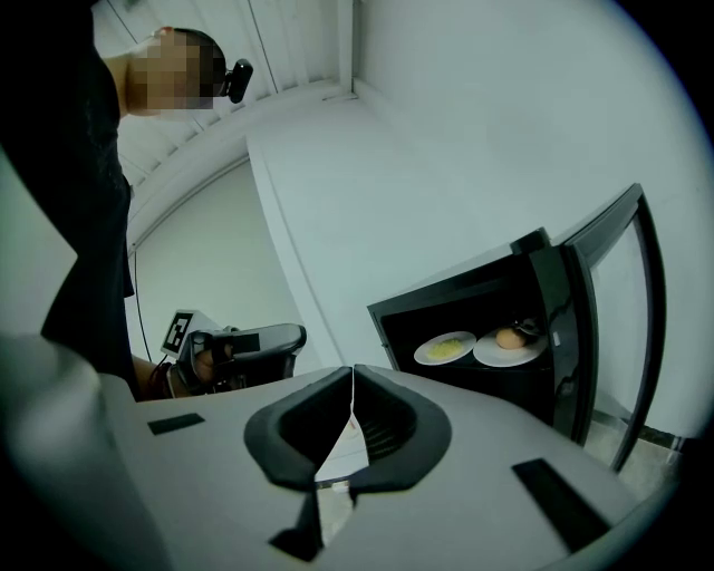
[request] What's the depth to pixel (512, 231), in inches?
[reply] 24.9
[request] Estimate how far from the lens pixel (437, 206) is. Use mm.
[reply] 892
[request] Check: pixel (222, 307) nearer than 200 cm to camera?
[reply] Yes
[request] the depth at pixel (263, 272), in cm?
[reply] 98.1
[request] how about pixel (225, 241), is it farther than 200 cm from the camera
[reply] No
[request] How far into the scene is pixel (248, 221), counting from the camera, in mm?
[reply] 1023
